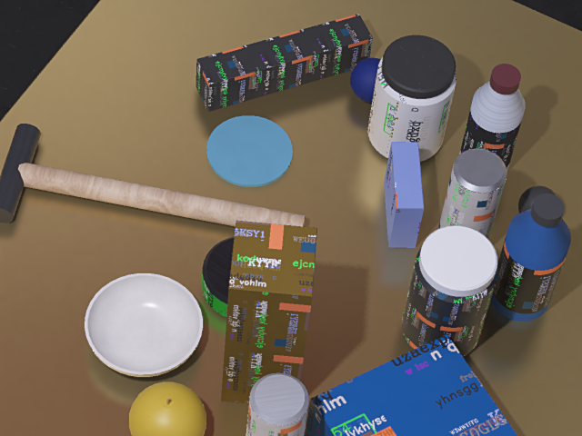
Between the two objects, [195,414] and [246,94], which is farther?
[246,94]

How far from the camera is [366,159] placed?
1940 mm

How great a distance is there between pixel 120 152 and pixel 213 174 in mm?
102

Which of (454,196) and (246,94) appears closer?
(454,196)

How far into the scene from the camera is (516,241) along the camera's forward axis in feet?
5.741

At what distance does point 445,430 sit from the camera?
1688 millimetres

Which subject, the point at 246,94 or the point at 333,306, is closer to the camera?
the point at 333,306

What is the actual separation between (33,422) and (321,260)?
34.1cm

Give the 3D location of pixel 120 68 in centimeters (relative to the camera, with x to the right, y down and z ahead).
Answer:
(-18.6, -16.4, 198.8)

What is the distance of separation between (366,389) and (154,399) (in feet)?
0.652

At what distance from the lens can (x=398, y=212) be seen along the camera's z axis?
5.985ft

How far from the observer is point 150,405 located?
1.685 meters

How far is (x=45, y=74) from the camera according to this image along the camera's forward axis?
197.6 cm

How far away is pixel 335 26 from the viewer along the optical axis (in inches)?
77.84

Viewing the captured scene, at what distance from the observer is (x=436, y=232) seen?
1729mm

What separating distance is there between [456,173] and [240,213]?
23.3 cm

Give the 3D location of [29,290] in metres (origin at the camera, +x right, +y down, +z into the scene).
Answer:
(-0.262, 0.072, 1.822)
